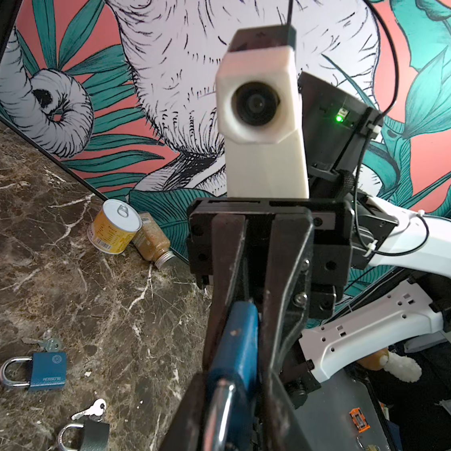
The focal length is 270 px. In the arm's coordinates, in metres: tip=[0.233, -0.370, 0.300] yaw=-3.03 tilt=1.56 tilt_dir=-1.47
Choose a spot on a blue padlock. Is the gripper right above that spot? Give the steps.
Blue padlock: at (236, 346)
Spot straight below the gripper: (229, 388)
Error right in the picture ~ -0.007 m, ignoring height (the point only appears right of the landing spot because of the viewpoint)
Error up in the picture ~ 0.004 m
Picture right, in the arm's axes = (cos(yaw), sin(yaw)) = (cos(-3.03), sin(-3.03)) = (-0.994, -0.111)
Picture up, in the arm's axes = (-sin(yaw), cos(yaw)) = (0.111, -0.994)
Move = error right * picture right + error up * picture up = -0.007 * (-0.994, -0.111) + 0.004 * (0.111, -0.994) = (0.007, -0.003) m
Target = tip + move = (0.233, -0.370) + (0.007, -0.003) = (0.240, -0.373) m
Length of the move = sqrt(0.007**2 + (-0.003)**2) = 0.008 m
Lined up (within 0.02 m)? 0.008 < 0.02, so yes
